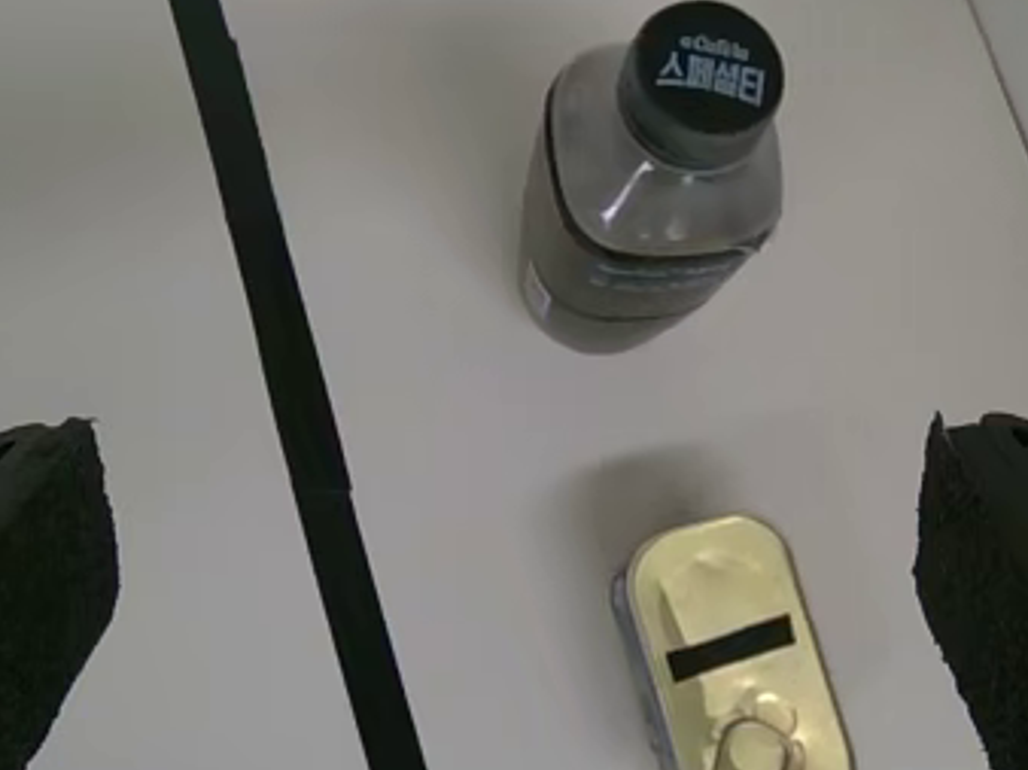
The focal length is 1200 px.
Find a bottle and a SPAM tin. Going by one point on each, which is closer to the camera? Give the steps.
Bottle: at (646, 208), depth ≈ 32.2 cm
SPAM tin: at (737, 698), depth ≈ 37.9 cm
Compare the depths: 32.2 < 37.9
Closer to the camera: bottle
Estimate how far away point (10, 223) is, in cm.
42.0
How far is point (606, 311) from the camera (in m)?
0.382
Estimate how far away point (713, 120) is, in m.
0.292
